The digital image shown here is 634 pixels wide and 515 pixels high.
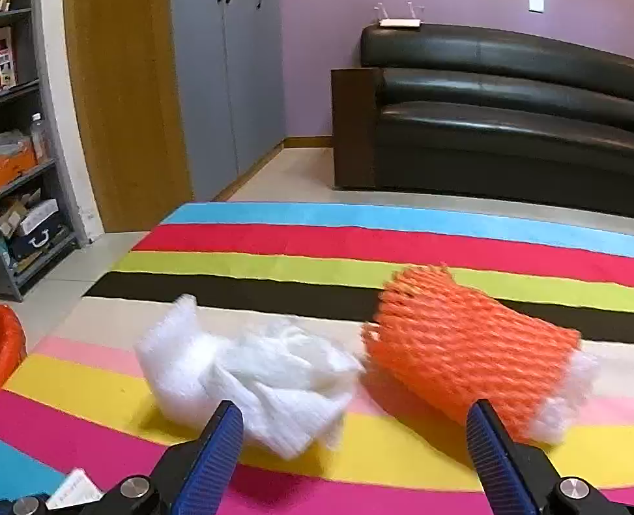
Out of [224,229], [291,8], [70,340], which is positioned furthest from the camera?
[291,8]

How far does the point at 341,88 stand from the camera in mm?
1553

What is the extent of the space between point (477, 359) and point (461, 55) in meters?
2.092

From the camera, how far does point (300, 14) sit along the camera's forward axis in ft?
6.858

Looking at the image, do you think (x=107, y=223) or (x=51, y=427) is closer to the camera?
(x=51, y=427)

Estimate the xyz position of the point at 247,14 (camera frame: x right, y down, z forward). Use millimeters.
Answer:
(-359, -1186, 1676)

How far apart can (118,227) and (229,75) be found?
807 millimetres

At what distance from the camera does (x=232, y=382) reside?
16.9 cm

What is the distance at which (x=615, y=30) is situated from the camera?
1617 mm

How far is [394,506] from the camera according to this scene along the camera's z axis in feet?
0.543

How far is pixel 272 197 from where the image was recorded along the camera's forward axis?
1765 mm

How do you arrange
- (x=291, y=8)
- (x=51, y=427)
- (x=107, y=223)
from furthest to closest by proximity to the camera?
(x=291, y=8) → (x=107, y=223) → (x=51, y=427)

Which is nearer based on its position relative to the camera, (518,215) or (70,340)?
(70,340)

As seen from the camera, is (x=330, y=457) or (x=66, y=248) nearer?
(x=330, y=457)

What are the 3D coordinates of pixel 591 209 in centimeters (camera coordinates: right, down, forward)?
(122.3, -25.6, 150.2)

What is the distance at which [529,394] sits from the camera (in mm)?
165

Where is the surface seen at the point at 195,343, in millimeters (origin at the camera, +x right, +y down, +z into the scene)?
(-70, 47, 218)

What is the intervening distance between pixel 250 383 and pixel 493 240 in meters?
0.316

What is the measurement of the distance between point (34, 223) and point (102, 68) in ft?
2.117

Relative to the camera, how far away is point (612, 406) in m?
0.195

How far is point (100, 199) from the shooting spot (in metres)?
1.550

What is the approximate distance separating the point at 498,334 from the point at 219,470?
15.7 cm

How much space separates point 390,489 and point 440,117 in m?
1.593
